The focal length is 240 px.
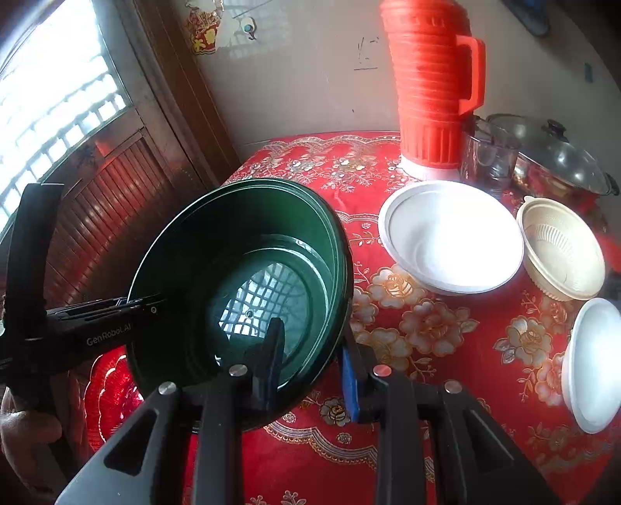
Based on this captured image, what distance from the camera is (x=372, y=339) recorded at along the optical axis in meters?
0.207

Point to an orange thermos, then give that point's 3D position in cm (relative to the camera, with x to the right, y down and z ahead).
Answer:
(431, 86), at (15.4, -22.1, 20.8)

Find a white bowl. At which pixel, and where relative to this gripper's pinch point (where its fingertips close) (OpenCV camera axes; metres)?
(450,237), offset (0.166, -0.066, 0.114)

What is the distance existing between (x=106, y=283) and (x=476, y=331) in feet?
2.361

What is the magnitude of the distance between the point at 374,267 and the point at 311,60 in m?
0.488

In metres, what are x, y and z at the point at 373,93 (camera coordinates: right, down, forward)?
(0.145, -0.373, 0.416)

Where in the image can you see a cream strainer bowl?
[563, 253]

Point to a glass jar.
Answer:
[489, 159]

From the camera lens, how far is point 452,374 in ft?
0.533

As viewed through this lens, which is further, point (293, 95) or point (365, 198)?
point (293, 95)

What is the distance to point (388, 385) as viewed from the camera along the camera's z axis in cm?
6.9

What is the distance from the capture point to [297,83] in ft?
1.504

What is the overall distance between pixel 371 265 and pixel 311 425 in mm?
176

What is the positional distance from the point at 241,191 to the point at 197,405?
0.151m

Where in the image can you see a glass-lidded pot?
(555, 155)

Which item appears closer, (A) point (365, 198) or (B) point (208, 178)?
(A) point (365, 198)

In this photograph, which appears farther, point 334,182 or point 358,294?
point 334,182

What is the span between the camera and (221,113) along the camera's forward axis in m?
0.597

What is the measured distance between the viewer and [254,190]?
17.0 cm

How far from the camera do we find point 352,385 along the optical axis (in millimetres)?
74

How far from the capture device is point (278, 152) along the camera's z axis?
524 mm

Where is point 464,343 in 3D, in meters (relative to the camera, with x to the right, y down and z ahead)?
(0.142, 0.073, 0.176)

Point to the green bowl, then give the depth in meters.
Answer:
(241,272), 0.191 meters
